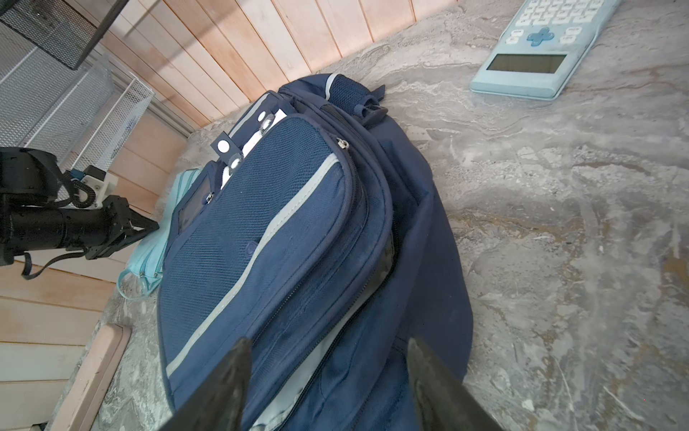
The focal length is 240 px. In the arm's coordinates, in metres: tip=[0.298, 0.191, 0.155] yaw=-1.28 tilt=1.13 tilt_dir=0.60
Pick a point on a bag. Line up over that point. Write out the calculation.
Bag: pixel (312, 259)
Where the gripper would land: (382, 356)
Error right in the picture ≈ -0.022 m
Error up in the picture ≈ 0.046 m
Picture right, in the arm's axes = (cos(yaw), sin(yaw)) = (cos(-1.28), sin(-1.28)) = (0.287, -0.958)
Picture up, in the arm's axes = (-sin(yaw), cos(yaw)) = (0.958, 0.287)
Move = error right · picture right + error up · picture up = -0.022 · (0.287, -0.958) + 0.046 · (0.958, 0.287) = (0.038, 0.034) m
Goal = tip + move = (0.298, 0.191) + (0.038, 0.034) = (0.336, 0.225) m
Length of the move = √(0.038² + 0.034²) = 0.051 m
Lined up to begin with (within 0.02 m)? 0.051 ≥ 0.02, so no
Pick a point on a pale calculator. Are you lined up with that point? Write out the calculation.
Pale calculator: pixel (553, 30)
Where the gripper would land: (382, 356)
Error right in the picture ≈ 0.190 m
Error up in the picture ≈ 0.258 m
Picture right, in the arm's axes = (cos(yaw), sin(yaw)) = (cos(-1.28), sin(-1.28)) = (0.287, -0.958)
Picture up, in the arm's axes = (-sin(yaw), cos(yaw)) = (0.958, 0.287)
Move = error right · picture right + error up · picture up = 0.190 · (0.287, -0.958) + 0.258 · (0.958, 0.287) = (0.302, -0.108) m
Goal = tip + move = (0.298, 0.191) + (0.302, -0.108) = (0.600, 0.083) m
Length of the move = √(0.302² + (-0.108)²) = 0.321 m
Lined up (within 0.02 m)? 0.321 ≥ 0.02, so no
